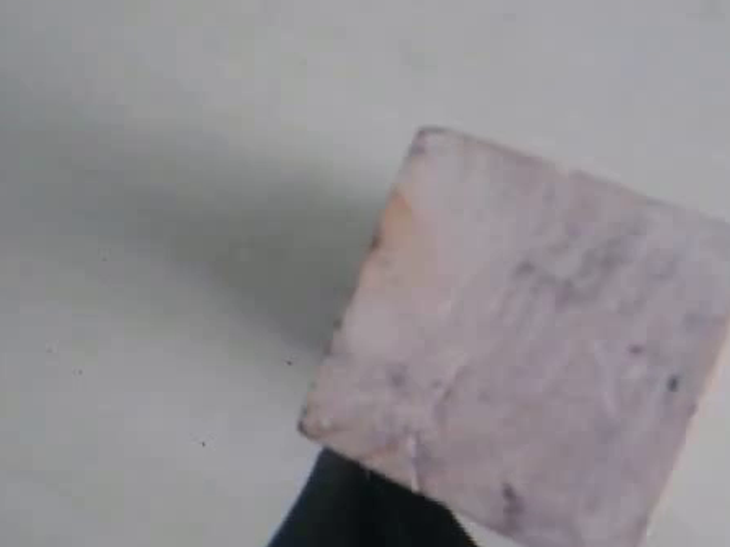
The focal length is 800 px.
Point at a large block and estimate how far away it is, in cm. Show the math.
Pixel: (531, 330)
Opposite edges: (360, 278), (692, 414)
Span in pixels = √((692 − 360)² + (414 − 278)²) = 359 px
True span ≈ 3.7 cm
Depth = focal length × true span ÷ span in pixels = 800 × 3.7 ÷ 359 = 8.2 cm
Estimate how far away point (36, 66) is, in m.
0.40
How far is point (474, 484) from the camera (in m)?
0.09
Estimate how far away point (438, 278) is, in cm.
8.9
